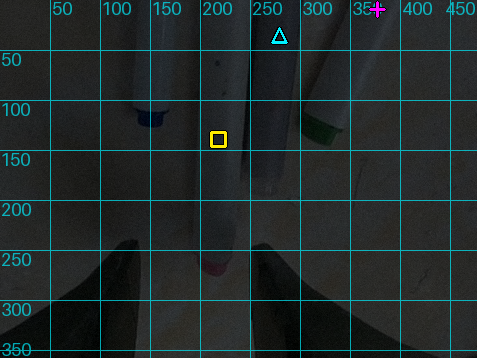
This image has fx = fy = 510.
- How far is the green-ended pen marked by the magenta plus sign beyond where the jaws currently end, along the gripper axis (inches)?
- Approximately 1.6 inches.
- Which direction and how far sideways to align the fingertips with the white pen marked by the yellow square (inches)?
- Around 0.2 inches right.
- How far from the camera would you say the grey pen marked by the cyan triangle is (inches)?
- About 5.1 inches from the camera.
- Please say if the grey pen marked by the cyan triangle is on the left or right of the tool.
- Right!
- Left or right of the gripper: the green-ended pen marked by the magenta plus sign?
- My answer: right.
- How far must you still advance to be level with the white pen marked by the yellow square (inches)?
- 0.8 inches forward.
